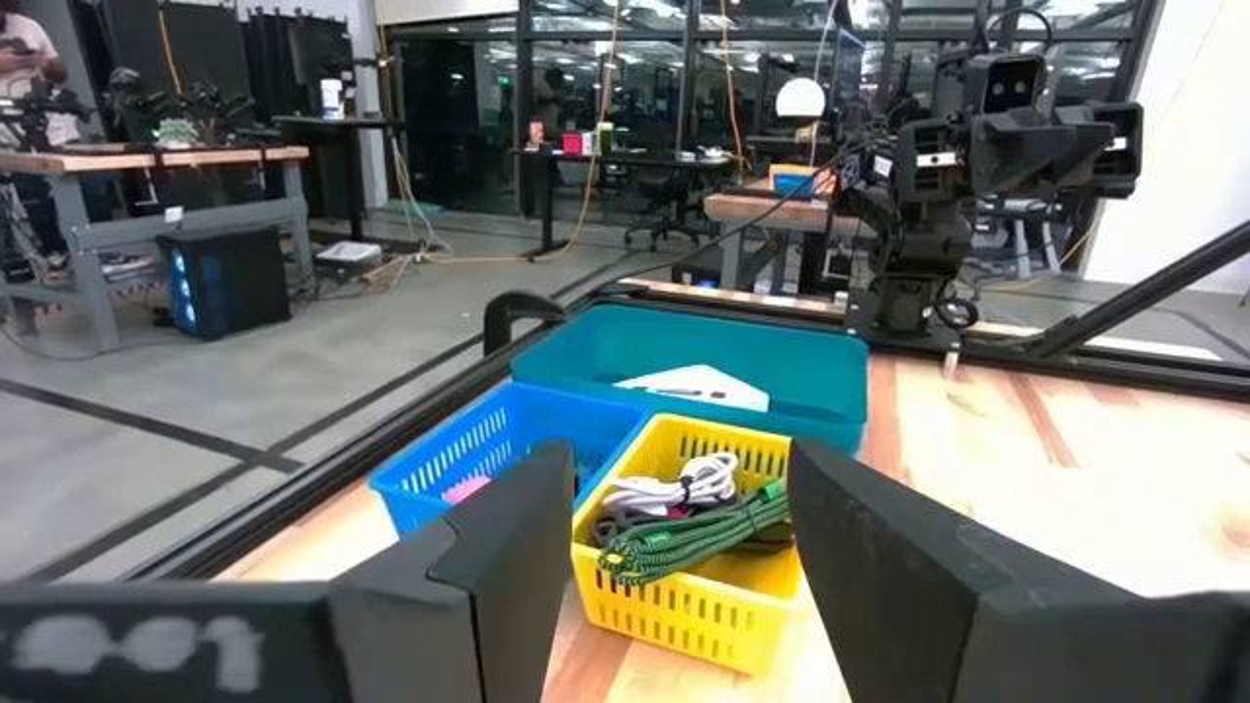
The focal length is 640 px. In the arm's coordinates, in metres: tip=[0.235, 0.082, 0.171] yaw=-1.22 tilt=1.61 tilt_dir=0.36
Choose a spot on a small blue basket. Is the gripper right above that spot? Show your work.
Small blue basket: at (522, 416)
Spot straight below the gripper: below the picture
Offset right in the picture ≈ -0.084 m
Offset up in the picture ≈ 0.323 m
Picture right, in the arm's axes = (cos(yaw), sin(yaw)) = (cos(-1.22), sin(-1.22)) = (0.344, -0.939)
Picture up, in the arm's axes = (-sin(yaw), cos(yaw)) = (0.939, 0.344)
Move = offset right × picture right + offset up × picture up = -0.084 × (0.344, -0.939) + 0.323 × (0.939, 0.344) = (0.274, 0.190) m
Target = tip + move = (0.235, 0.082) + (0.274, 0.190) = (0.509, 0.272) m
Length of the move = √(0.274² + 0.190²) = 0.333 m
Lined up (within 0.02 m)? 0.333 ≥ 0.02, so no
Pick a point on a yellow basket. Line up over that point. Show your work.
Yellow basket: at (713, 612)
Spot straight below the gripper: below the picture
Offset right in the picture ≈ 0.032 m
Offset up in the picture ≈ 0.131 m
Picture right, in the arm's axes = (cos(yaw), sin(yaw)) = (cos(-1.22), sin(-1.22)) = (0.344, -0.939)
Picture up, in the arm's axes = (-sin(yaw), cos(yaw)) = (0.939, 0.344)
Move = offset right × picture right + offset up × picture up = 0.032 × (0.344, -0.939) + 0.131 × (0.939, 0.344) = (0.134, 0.015) m
Target = tip + move = (0.235, 0.082) + (0.134, 0.015) = (0.369, 0.097) m
Length of the move = √(0.134² + 0.015²) = 0.135 m
Lined up before moving (within 0.02 m)? 0.135 ≥ 0.02, so no
